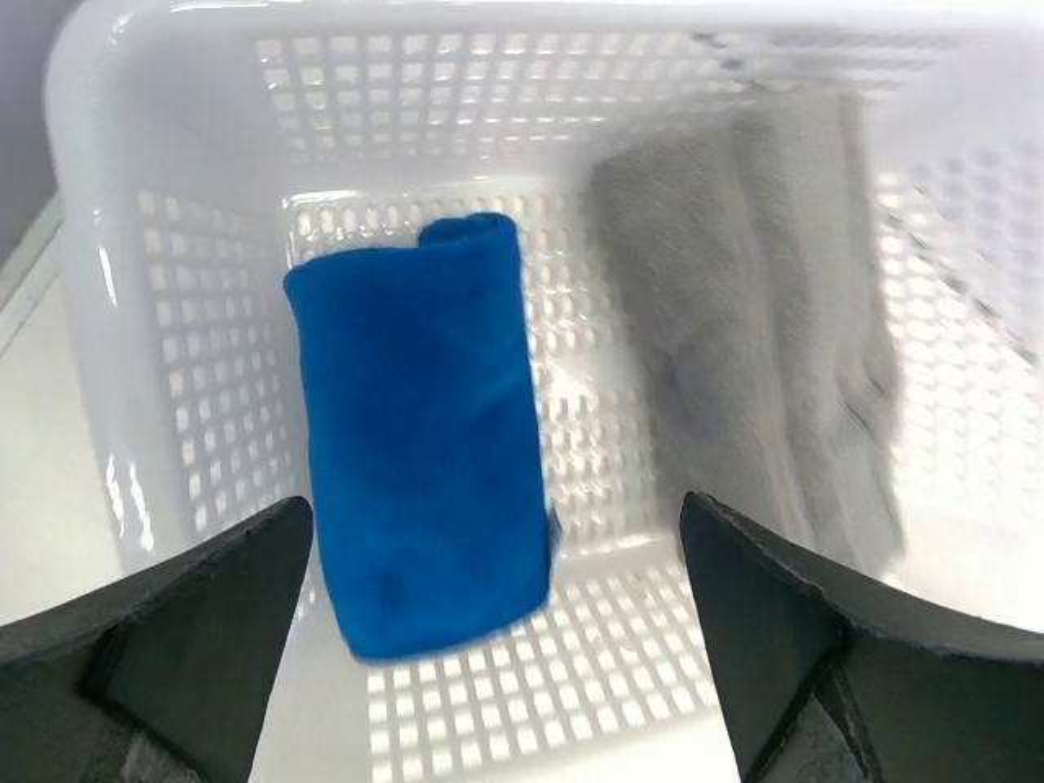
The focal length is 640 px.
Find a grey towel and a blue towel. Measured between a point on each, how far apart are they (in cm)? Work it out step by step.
Grey towel: at (767, 327), depth ~ 24.4 cm
Blue towel: at (424, 433), depth ~ 22.6 cm
Gap across the image ~ 13.5 cm
Depth gap = 24.4 - 22.6 = 1.8 cm
Total distance = sqrt(gap across the image**2 + depth gap**2) = sqrt(13.5**2 + 1.8**2) = 13.6 cm
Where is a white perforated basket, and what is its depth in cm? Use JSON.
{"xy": [490, 98], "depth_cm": 22.6}
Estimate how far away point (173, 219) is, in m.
0.175
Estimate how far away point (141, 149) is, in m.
0.165
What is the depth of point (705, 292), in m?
0.253
